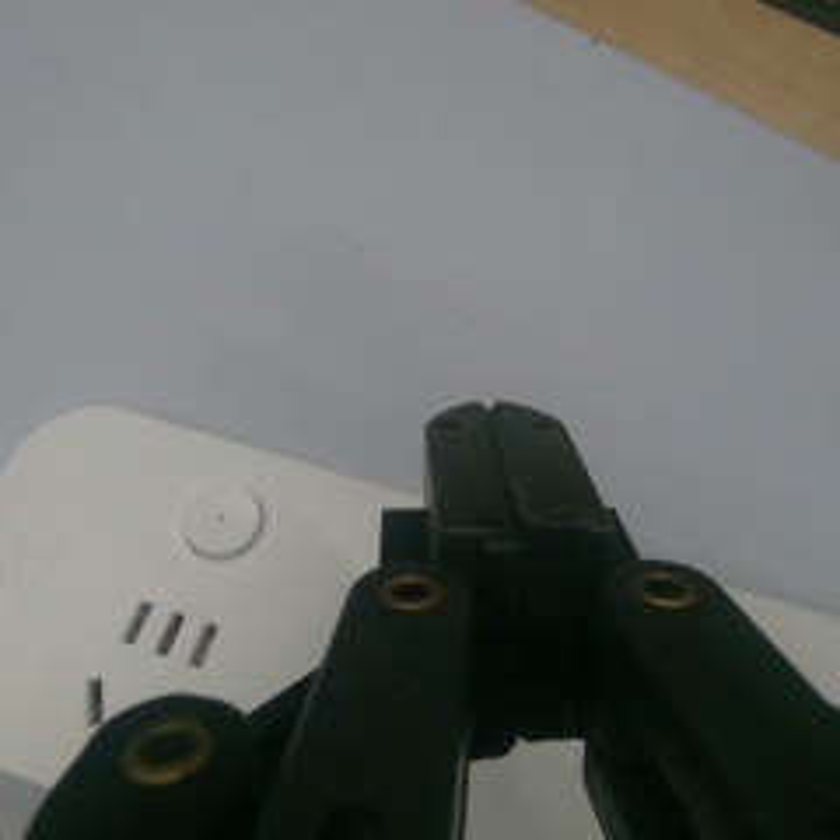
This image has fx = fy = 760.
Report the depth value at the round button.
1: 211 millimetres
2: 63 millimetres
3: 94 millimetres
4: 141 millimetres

4

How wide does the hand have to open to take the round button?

14 millimetres.

